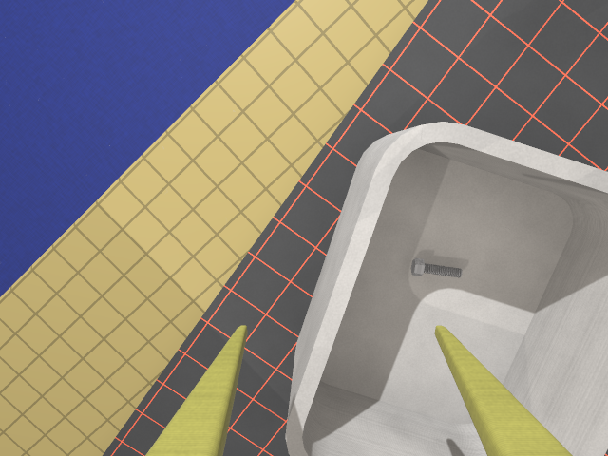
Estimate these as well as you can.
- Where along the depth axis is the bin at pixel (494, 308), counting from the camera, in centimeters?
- Around 20.9 cm.
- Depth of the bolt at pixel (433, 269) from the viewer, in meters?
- 0.201 m.
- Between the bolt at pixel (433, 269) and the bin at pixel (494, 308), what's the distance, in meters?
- Roughly 0.041 m.
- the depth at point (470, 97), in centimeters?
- Depth: 19.4 cm.
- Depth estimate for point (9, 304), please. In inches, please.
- Its depth is about 8.8 in.
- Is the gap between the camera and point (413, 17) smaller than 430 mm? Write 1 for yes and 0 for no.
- 1
